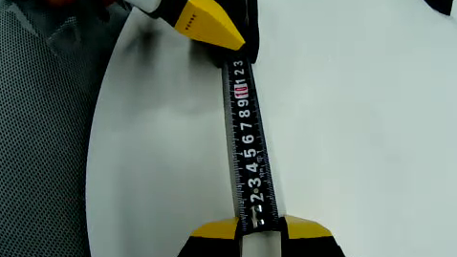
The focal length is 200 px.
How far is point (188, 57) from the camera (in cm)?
18.6
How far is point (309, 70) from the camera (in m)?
0.17
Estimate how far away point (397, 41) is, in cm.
19.2
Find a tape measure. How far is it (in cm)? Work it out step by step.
Position in the image: (250, 174)
Opposite edges: (229, 148), (264, 142)
Apparent span = √((264 - 229)² + (148 - 142)²) = 36 px
Real span ≈ 2.4 cm
Distance from the camera = focal length × real span / apparent span = 200 × 2.4 / 36 = 13.3 cm
